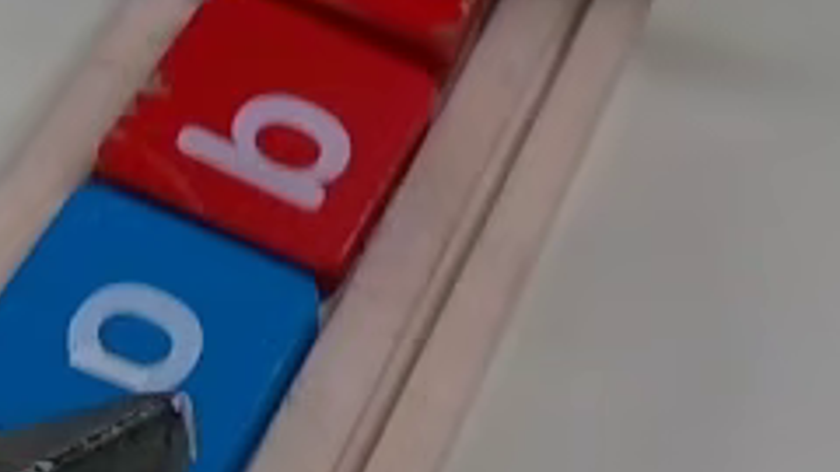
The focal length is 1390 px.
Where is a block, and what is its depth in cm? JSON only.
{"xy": [131, 302], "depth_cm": 15.0}
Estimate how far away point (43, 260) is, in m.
0.15
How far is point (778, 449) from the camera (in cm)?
16.1
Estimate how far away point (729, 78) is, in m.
0.18
